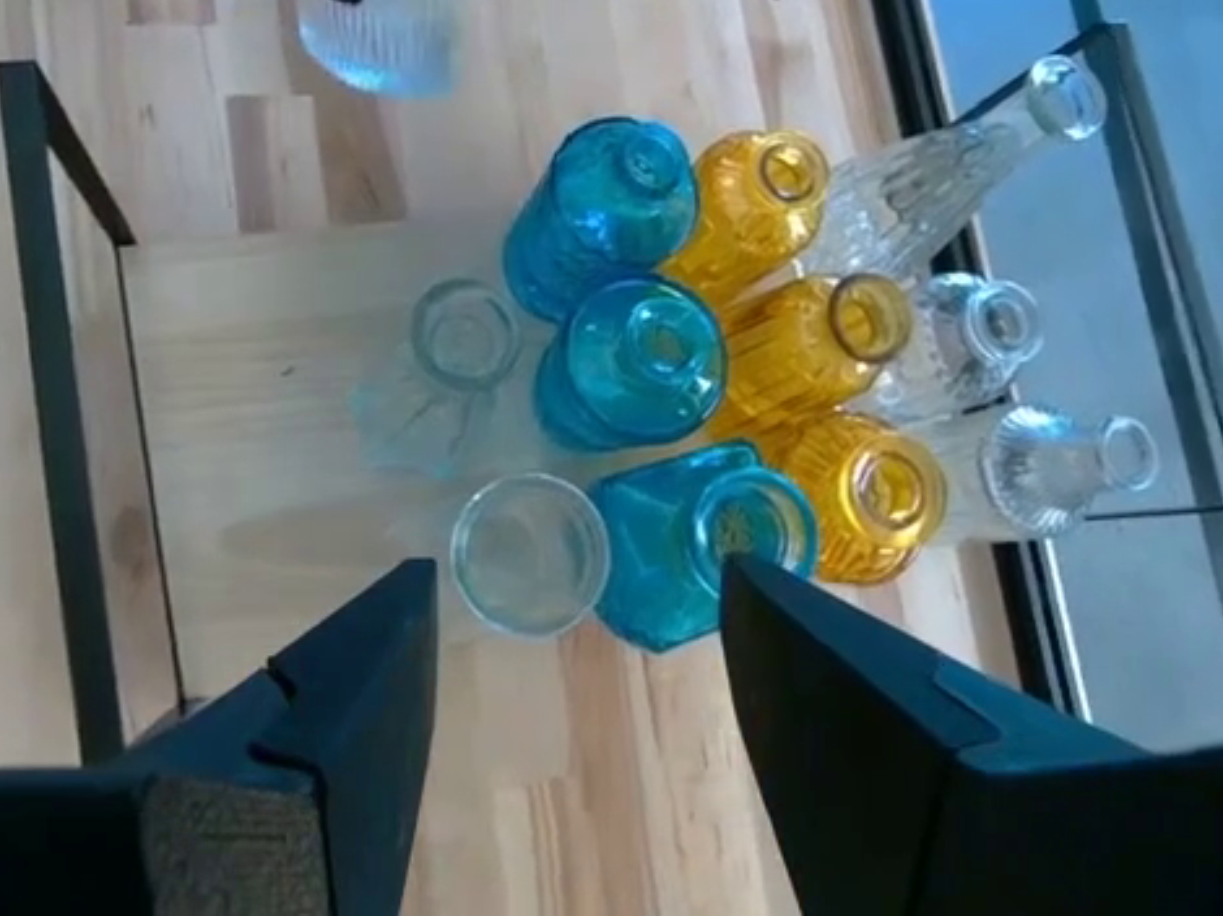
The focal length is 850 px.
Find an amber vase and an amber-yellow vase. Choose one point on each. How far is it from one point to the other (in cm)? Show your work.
Amber vase: pixel (813, 334), depth ≈ 32.7 cm
Amber-yellow vase: pixel (865, 472), depth ≈ 32.4 cm
Difference in the image plane ≈ 5.7 cm
Depth difference = 32.7 − 32.4 = 0.3 cm
Straight-line distance = √(difference in the image plane² + depth difference²) = √(5.7² + 0.3²) = 5.7 cm
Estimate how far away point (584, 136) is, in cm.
32.6
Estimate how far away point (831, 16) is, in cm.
53.4
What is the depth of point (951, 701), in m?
0.07
